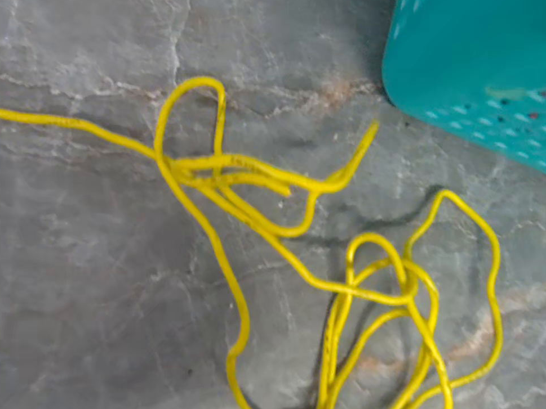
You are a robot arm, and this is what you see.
Measured from the camera, the farther of the basket @ (545, 42) and the point at (411, 68) is the point at (411, 68).
The depth of the point at (182, 269) is 5.1 inches.
Depth comparison of the point at (34, 232) and the point at (271, 0): the farther is the point at (271, 0).
In this image, the depth of the point at (532, 71) is roughly 4.0 inches.
The camera sees the point at (424, 135) at a depth of 6.7 inches.
